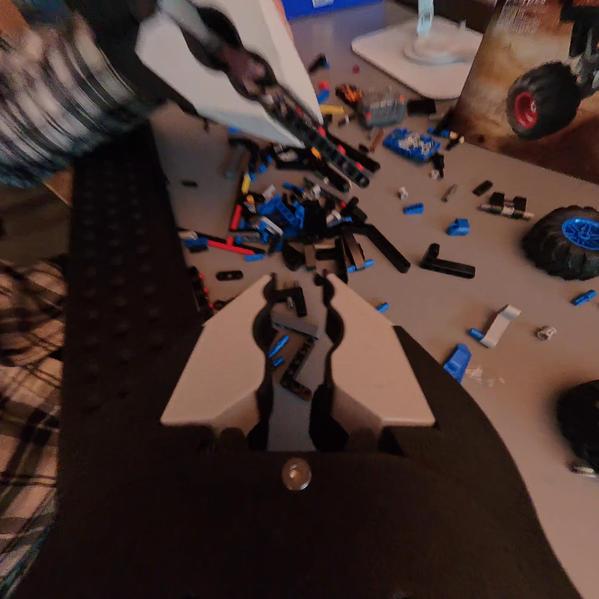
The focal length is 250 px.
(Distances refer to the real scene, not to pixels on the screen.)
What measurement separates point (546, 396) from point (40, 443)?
374 millimetres

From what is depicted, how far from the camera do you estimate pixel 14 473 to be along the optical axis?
190 mm

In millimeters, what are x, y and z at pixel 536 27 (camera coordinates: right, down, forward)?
(181, -208, 192)

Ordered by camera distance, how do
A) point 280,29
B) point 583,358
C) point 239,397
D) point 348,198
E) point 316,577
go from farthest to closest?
point 348,198 → point 583,358 → point 280,29 → point 239,397 → point 316,577

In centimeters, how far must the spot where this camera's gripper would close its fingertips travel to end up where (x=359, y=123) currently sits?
26.8

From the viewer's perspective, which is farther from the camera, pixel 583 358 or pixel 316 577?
pixel 583 358

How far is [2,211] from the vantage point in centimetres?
145.1

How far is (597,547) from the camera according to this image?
125mm

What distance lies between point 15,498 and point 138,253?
0.208 metres

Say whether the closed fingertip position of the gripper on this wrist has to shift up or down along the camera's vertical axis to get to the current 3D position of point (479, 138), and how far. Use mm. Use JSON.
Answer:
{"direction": "up", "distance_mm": 155}

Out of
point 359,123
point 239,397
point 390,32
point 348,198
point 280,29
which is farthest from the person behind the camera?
point 390,32

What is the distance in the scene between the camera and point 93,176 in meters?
0.272

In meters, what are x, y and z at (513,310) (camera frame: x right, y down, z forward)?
(0.144, 0.007, 0.169)

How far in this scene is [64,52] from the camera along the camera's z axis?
0.727 feet

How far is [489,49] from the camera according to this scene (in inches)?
8.50

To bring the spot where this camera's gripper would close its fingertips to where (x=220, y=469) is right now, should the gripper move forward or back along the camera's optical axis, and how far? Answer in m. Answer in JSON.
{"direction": "back", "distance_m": 0.103}

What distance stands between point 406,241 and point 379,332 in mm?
159

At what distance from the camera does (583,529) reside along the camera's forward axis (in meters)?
0.128

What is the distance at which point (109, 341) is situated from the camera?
178 mm

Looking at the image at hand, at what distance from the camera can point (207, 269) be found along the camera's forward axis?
8.93 inches

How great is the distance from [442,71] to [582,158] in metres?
0.228

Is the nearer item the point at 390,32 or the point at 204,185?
the point at 204,185

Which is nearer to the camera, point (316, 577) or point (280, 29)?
point (316, 577)

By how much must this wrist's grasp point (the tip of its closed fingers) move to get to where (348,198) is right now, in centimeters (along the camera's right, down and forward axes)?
(4.9, -8.6, 9.9)

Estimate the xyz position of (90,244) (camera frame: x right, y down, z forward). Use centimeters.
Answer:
(-18.7, -5.0, 22.5)

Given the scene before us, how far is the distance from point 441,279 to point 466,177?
0.420 feet

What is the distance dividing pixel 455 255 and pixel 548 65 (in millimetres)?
166
